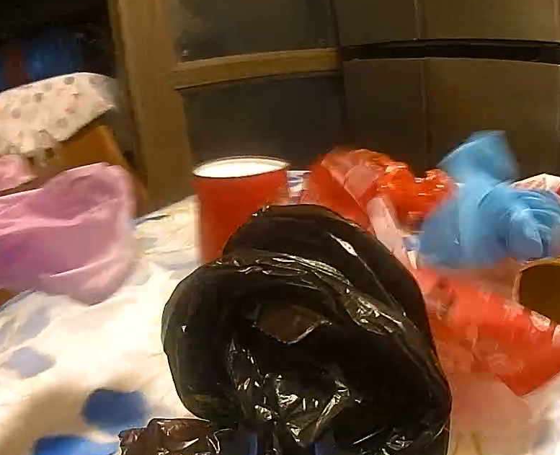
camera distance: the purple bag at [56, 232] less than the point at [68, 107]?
Yes

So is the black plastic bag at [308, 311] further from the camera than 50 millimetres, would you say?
Yes

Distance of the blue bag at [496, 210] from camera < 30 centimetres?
Yes

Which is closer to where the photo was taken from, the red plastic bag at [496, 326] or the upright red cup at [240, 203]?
red plastic bag

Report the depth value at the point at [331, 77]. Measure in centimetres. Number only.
135.9

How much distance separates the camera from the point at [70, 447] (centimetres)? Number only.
16.6

